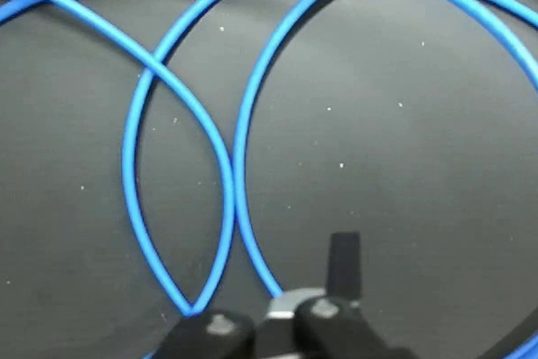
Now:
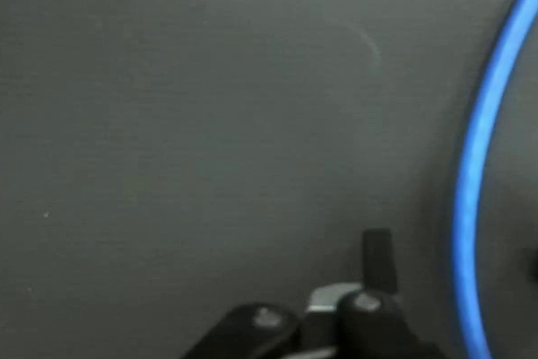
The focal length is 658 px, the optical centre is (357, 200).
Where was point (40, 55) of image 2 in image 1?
out of view
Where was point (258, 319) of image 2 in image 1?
on the gripper
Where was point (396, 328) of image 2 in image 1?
on the gripper
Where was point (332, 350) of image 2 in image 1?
on the gripper
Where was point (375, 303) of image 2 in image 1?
on the gripper
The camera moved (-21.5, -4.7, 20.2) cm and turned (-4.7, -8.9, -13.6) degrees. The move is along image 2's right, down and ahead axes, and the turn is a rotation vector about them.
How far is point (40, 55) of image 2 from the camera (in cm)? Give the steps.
Match in image 1: out of view, so can't triangulate
Depth by eye ≈ 18.4 cm
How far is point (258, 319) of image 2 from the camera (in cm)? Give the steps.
Match in image 1: it moves with the camera, so can't triangulate
Depth by eye ≈ 11.6 cm
